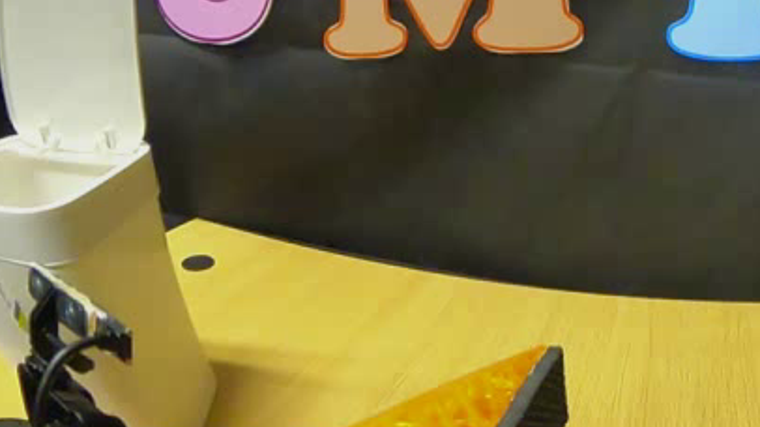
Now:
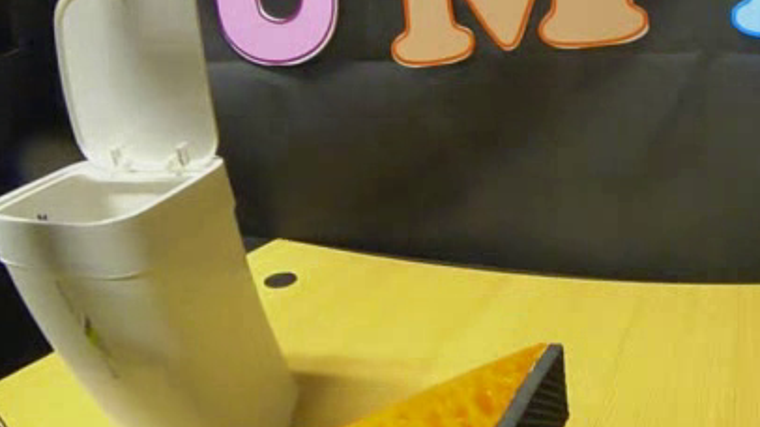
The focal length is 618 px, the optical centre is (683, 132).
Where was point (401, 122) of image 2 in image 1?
[326, 112]
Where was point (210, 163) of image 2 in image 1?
[139, 148]
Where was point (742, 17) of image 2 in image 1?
[677, 36]
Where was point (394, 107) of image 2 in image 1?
[320, 96]
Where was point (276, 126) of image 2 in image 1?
[200, 104]
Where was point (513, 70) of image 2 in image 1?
[443, 69]
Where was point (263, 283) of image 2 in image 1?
[180, 265]
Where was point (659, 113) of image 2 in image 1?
[584, 125]
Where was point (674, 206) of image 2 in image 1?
[591, 218]
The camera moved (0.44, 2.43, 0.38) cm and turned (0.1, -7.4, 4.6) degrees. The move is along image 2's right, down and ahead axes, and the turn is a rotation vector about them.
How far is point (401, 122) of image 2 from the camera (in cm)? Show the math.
In image 1: (326, 112)
Lens distortion: too large to triangulate
Estimated depth ≈ 79.7 cm
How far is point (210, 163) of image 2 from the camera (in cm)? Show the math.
In image 1: (139, 148)
Lens distortion: too large to triangulate
Estimated depth ≈ 40.7 cm
